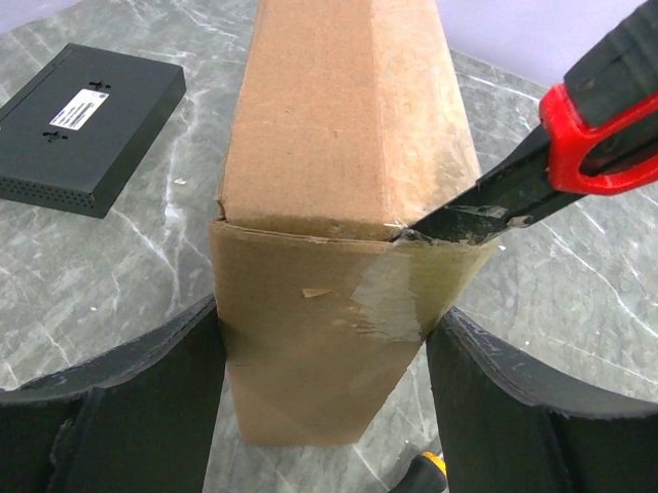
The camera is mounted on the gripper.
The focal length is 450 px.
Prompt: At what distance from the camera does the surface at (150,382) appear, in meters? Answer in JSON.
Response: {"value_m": 0.085}

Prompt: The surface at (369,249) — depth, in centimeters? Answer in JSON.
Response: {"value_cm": 9.6}

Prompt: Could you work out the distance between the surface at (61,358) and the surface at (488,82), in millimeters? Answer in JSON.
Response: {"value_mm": 463}

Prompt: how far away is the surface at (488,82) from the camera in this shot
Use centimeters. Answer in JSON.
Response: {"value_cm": 47.7}

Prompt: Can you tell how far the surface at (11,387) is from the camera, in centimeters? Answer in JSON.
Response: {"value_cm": 24.1}

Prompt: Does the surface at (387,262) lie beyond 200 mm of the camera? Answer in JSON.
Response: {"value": false}

